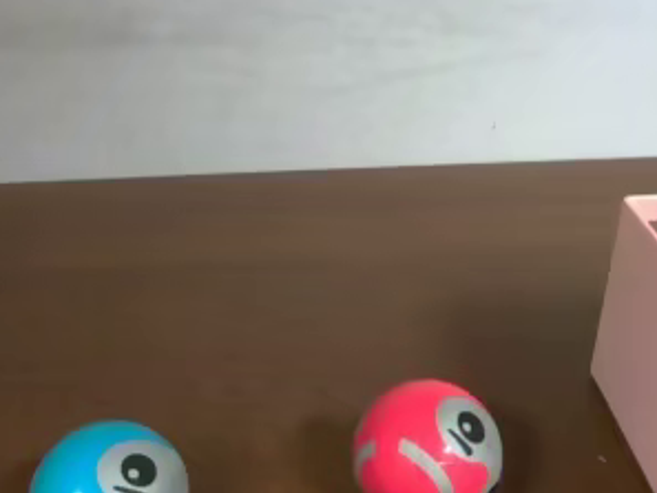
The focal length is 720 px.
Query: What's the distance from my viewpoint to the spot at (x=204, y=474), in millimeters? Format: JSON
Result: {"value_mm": 329}
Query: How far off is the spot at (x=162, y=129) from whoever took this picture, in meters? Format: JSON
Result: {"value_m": 0.61}
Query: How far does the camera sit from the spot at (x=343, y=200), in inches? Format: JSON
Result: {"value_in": 23}
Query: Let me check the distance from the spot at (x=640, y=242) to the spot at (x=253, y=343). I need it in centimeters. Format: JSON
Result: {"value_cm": 21}
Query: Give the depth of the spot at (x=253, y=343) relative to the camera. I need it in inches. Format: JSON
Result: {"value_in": 16}
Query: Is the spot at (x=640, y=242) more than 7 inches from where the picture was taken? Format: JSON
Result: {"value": true}
